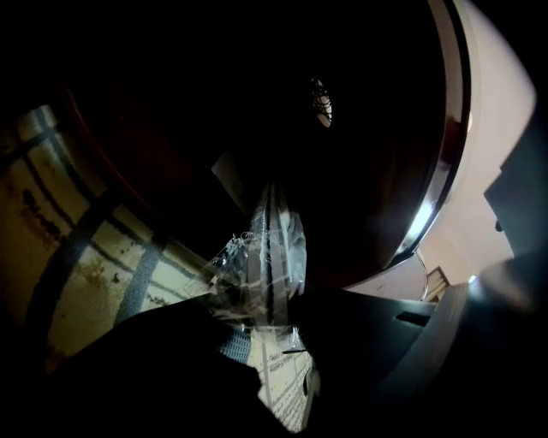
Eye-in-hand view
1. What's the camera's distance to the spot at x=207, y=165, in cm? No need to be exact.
13
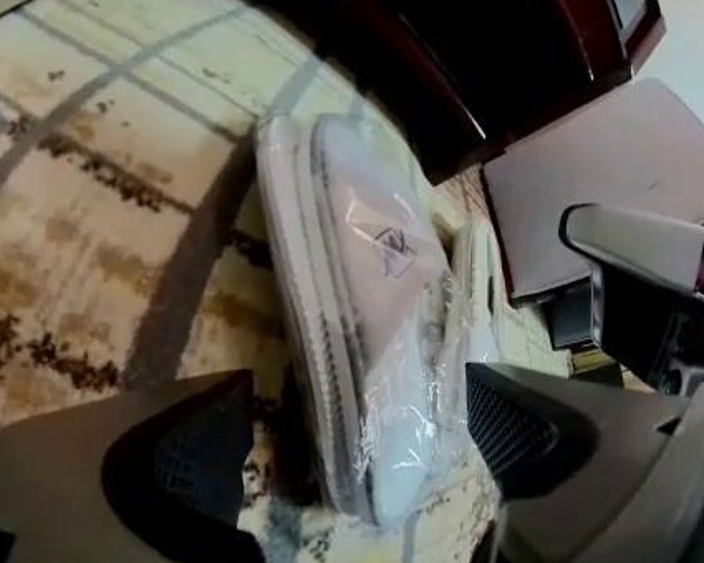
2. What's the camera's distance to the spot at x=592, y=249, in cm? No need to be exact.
9
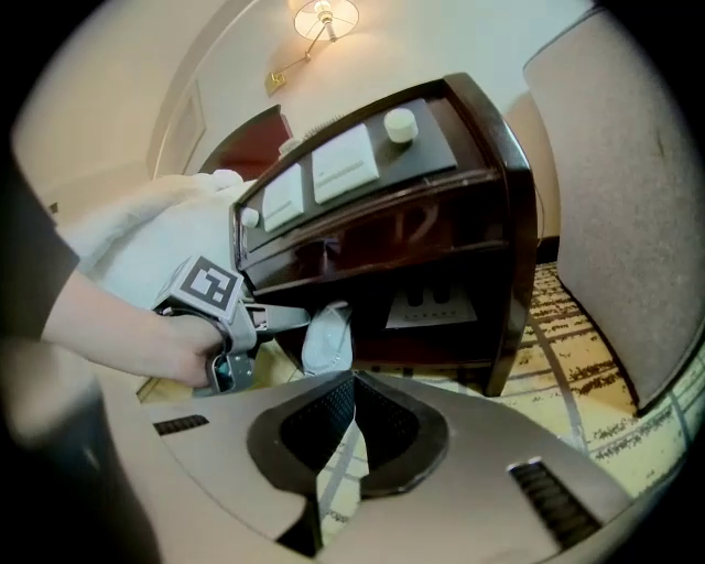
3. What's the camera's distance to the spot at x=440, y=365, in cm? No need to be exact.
25
